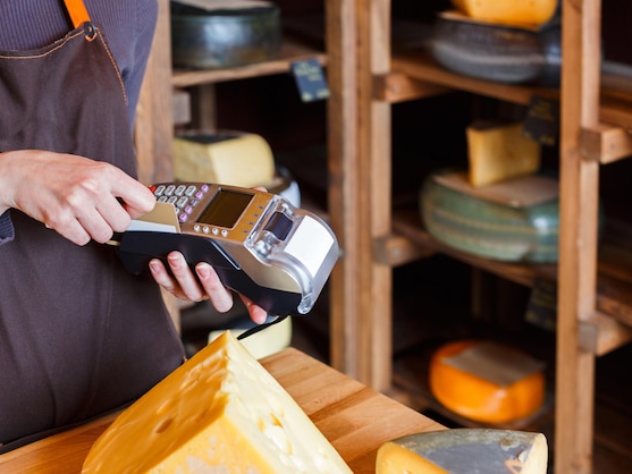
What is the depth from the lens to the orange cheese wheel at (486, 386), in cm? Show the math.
Edge pixels: (428, 380), (545, 380)
Real size across the view ≈ 26.5 cm
Apparent size = 545 - 428 = 117 px
Focal length ≈ 1010 px
Depth = focal length · real size / apparent size = 1010 · 26.5 / 117 = 228.8 cm
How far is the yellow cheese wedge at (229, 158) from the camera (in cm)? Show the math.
Edge pixels: (172, 152), (274, 162)
Real size across the view ≈ 22.4 cm
Apparent size = √((274 - 172)² + (162 - 152)²) = 102 px
Depth = focal length · real size / apparent size = 1010 · 22.4 / 102 = 221.8 cm
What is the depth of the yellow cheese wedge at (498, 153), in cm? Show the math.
Edge pixels: (467, 153), (540, 153)
Real size across the view ≈ 16.0 cm
Apparent size = 540 - 467 = 73 px
Depth = focal length · real size / apparent size = 1010 · 16.0 / 73 = 221.4 cm
